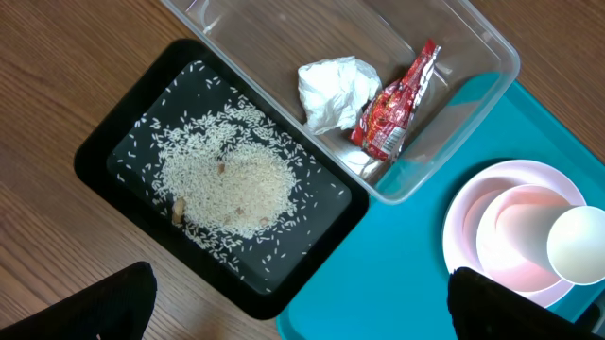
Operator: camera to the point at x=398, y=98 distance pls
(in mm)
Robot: 317 mm.
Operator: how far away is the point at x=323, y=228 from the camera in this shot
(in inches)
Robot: 14.5 in.
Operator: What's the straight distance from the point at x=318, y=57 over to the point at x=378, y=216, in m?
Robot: 0.202 m.
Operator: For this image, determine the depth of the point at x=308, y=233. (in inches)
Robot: 14.4 in.
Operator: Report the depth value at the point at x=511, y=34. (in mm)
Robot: 373 mm.
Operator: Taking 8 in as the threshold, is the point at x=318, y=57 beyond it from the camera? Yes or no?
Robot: Yes.
